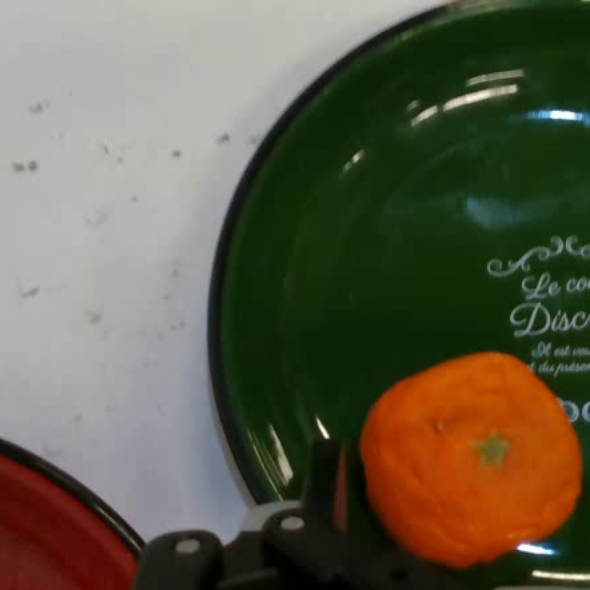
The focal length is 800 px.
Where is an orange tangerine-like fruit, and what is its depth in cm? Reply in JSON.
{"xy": [473, 458], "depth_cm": 21.4}
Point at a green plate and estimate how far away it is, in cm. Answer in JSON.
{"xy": [345, 266], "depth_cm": 27.7}
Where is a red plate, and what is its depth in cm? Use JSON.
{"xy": [12, 533], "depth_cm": 24.2}
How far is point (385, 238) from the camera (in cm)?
28.1
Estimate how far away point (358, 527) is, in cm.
24.8
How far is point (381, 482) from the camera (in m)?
0.221
